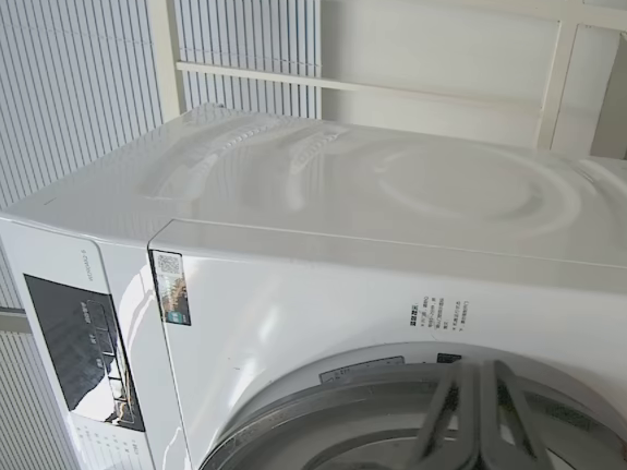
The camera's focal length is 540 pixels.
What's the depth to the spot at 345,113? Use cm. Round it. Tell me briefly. About 130 cm.
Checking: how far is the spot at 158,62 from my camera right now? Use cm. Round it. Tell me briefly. 129 cm, roughly.
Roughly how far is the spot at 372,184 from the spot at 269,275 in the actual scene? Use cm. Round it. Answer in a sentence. It comes to 19 cm.
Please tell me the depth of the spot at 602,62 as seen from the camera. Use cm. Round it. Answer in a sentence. Its depth is about 111 cm.
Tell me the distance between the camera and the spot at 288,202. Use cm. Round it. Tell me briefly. Close to 54 cm.
